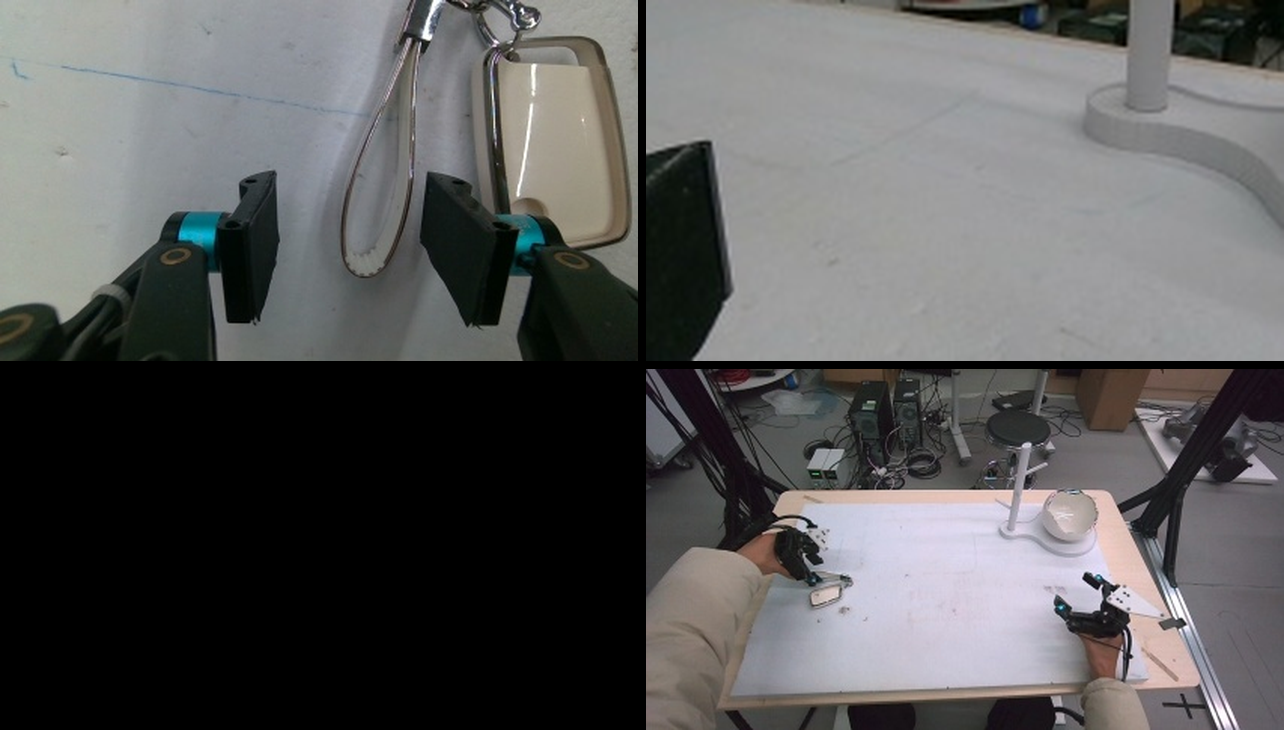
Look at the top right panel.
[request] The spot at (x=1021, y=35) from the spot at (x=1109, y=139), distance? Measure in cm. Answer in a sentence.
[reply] The estimated distance from the spot at (x=1109, y=139) to the spot at (x=1021, y=35) is 20.0 centimeters.
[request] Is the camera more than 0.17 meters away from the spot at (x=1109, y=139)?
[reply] Yep
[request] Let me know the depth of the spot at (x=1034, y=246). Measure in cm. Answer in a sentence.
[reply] The camera sees the spot at (x=1034, y=246) at a depth of 24.5 centimeters.
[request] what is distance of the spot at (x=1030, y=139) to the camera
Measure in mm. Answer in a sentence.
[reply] The distance from the camera to the spot at (x=1030, y=139) is 329 millimeters.
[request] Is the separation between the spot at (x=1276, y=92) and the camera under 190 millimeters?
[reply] Nope
